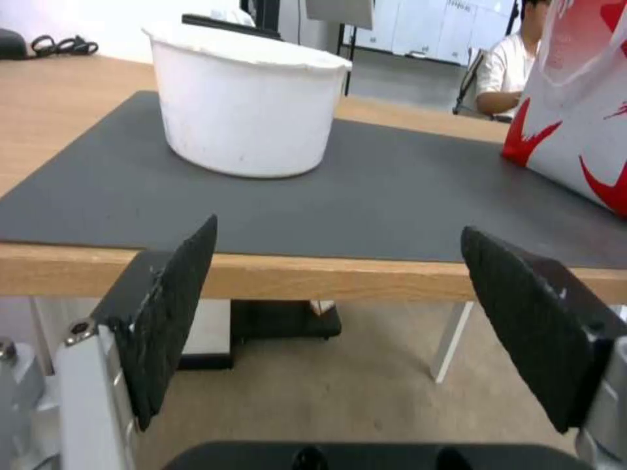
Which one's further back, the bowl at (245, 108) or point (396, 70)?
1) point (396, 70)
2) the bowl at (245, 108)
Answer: 1
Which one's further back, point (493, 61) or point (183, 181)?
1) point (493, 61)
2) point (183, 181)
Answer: 1
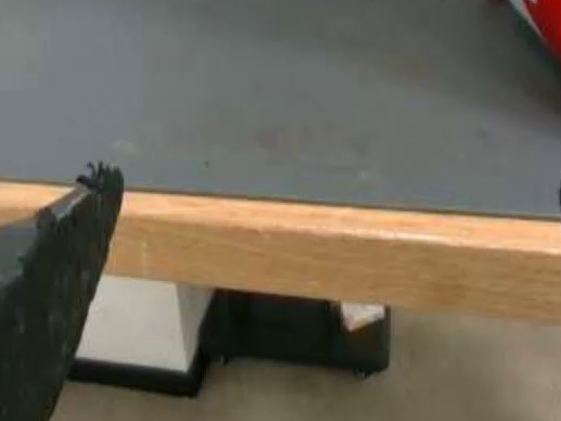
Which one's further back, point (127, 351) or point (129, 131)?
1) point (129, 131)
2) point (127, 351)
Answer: 2
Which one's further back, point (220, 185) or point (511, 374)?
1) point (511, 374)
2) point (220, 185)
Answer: 1
